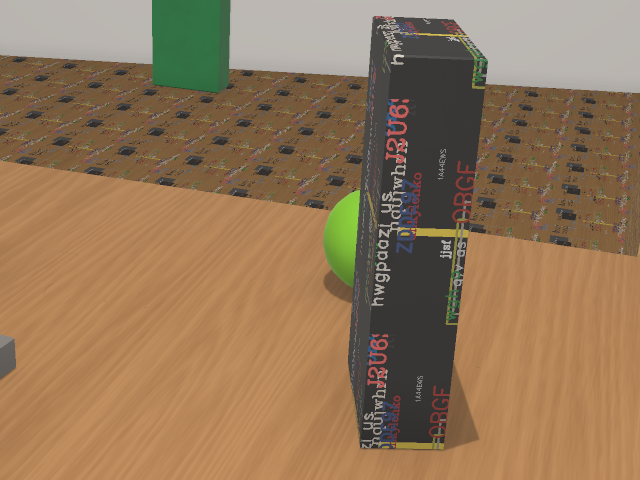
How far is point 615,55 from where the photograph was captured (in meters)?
3.69

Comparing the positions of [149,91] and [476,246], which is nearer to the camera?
[476,246]

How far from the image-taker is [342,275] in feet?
2.02

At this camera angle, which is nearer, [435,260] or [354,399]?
[435,260]

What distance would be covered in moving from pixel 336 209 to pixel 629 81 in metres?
3.33

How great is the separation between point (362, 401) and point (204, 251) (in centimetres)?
23.0

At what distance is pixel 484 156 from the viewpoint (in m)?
2.96

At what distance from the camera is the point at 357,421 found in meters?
0.49

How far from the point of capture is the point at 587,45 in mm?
3678

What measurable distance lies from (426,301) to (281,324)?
0.15m

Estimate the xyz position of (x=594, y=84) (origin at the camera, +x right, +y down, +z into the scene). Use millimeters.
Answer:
(958, -543, 3729)

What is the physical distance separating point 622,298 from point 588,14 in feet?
10.45

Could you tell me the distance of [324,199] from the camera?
2573 millimetres

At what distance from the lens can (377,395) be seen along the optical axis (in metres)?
0.47

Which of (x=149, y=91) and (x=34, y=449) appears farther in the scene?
(x=149, y=91)

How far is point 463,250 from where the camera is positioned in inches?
17.46

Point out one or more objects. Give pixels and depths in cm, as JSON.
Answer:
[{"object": "box", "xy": [413, 227], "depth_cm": 43.9}]

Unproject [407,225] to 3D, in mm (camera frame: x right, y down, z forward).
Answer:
(36, -6, 438)
